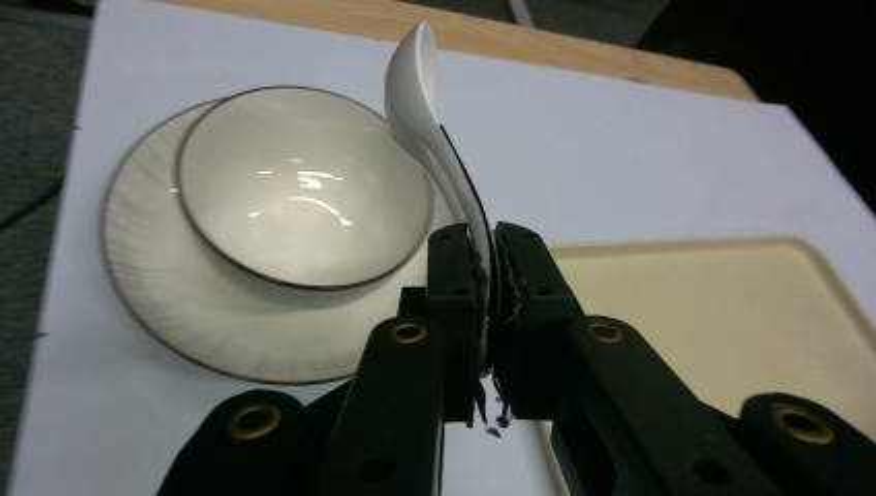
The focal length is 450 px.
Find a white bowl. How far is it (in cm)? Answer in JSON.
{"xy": [300, 187], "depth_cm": 25.7}
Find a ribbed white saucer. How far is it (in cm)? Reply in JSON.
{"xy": [155, 273], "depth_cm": 21.7}
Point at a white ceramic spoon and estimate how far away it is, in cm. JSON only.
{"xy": [430, 125], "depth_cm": 11.2}
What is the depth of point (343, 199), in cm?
26.3
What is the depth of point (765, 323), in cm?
37.3
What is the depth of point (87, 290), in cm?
21.8
